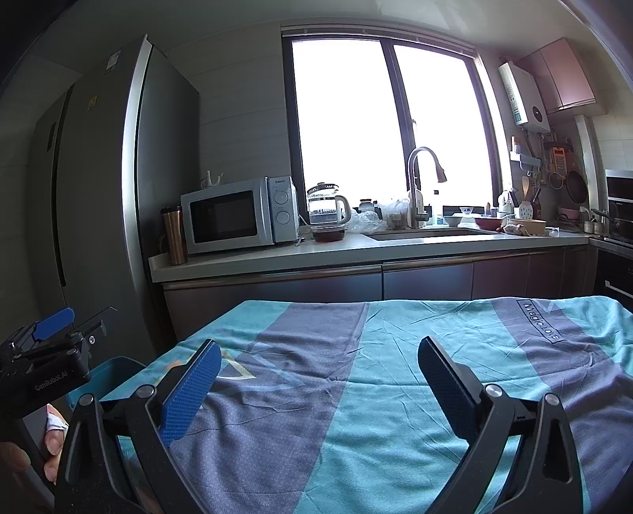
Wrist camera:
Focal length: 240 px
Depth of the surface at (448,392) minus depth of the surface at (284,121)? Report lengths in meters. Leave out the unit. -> -1.016
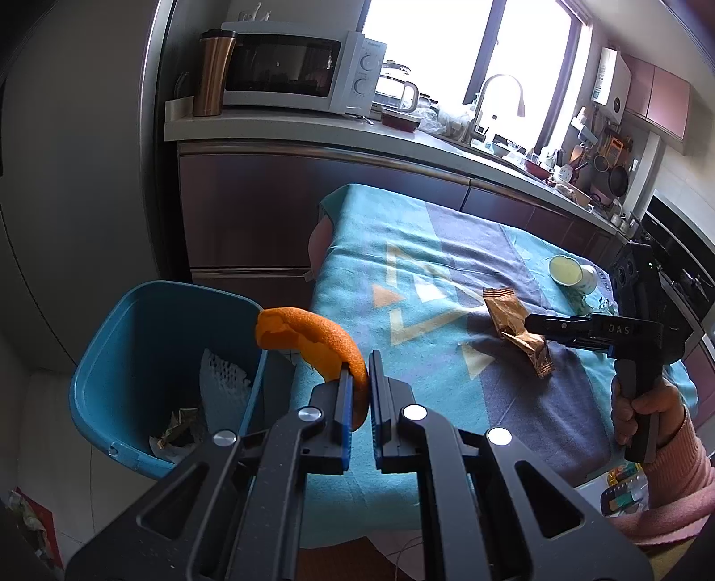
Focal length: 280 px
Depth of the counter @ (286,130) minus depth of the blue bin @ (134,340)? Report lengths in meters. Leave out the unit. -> 0.230
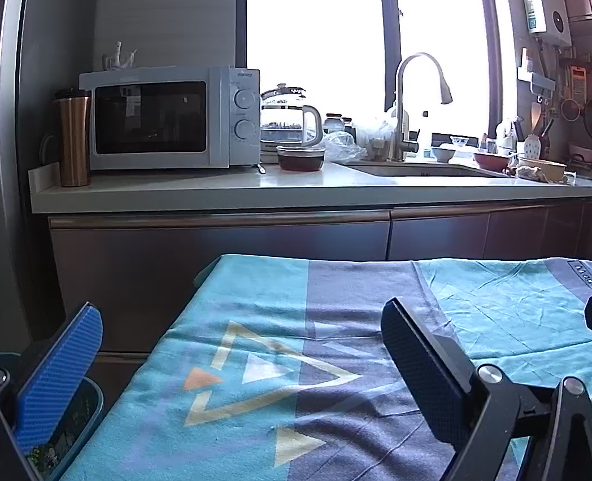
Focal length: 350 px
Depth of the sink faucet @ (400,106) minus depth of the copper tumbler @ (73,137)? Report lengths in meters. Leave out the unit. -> 0.642
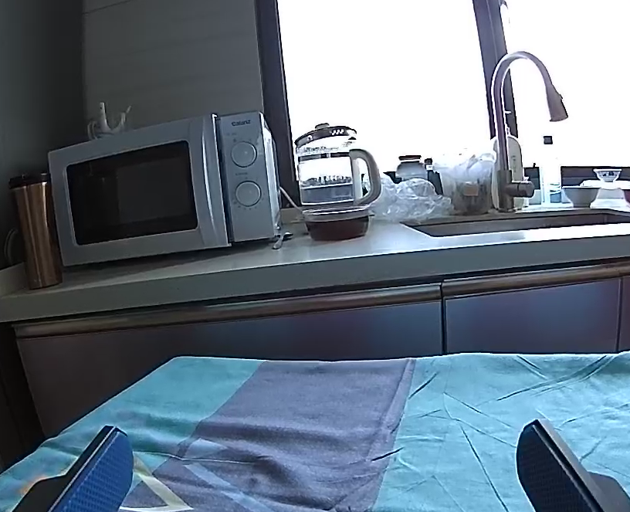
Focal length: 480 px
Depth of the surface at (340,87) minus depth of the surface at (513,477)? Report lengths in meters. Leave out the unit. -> 1.063
